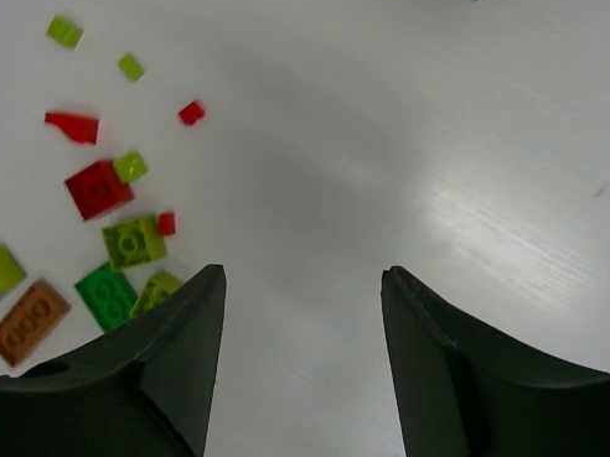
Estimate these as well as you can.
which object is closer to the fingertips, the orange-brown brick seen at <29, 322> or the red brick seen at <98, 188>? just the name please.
The red brick.

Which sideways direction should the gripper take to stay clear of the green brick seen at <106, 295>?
Right.

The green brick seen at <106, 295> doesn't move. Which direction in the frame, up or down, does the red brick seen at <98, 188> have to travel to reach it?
Down.

